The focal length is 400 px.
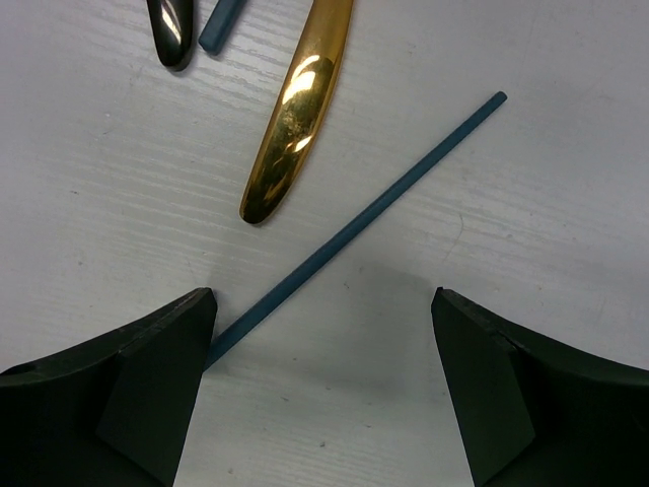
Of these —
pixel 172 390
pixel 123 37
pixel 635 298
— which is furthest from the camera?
pixel 635 298

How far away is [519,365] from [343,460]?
110mm

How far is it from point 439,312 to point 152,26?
13.8 centimetres

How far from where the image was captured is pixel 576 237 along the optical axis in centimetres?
15.4

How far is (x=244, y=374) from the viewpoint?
157mm

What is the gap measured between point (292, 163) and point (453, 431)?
12.6cm

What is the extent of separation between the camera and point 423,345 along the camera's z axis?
0.158m

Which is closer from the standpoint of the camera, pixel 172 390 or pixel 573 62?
pixel 172 390

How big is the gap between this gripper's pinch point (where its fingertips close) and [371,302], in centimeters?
2.0

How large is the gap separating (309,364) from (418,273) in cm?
5.5

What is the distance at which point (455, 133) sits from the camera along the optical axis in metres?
0.146

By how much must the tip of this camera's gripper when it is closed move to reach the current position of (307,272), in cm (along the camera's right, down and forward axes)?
(-0.5, -0.9, 0.2)

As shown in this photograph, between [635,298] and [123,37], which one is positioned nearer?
[123,37]

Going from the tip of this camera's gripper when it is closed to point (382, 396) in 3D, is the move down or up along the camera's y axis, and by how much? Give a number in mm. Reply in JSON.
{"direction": "down", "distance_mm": 41}

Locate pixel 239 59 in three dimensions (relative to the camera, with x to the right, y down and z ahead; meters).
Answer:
(-0.028, -0.064, 0.140)

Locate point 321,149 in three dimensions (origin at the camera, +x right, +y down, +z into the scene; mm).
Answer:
(0, -33, 145)

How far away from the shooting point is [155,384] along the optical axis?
3.93 inches

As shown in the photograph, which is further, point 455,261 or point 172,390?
point 455,261

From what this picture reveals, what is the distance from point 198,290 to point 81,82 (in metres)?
0.084

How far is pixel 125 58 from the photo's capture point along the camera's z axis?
0.453ft

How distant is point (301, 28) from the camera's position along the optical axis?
139mm

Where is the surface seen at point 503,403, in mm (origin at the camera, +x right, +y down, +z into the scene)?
(41, 36, 89)

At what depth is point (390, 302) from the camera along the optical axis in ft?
0.507

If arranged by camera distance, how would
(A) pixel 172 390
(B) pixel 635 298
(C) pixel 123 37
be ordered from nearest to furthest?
(A) pixel 172 390, (C) pixel 123 37, (B) pixel 635 298

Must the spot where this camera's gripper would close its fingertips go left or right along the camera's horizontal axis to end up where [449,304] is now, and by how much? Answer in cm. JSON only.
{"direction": "right", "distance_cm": 4.1}

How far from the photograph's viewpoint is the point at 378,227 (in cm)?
15.0

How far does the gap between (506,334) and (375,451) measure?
97 millimetres
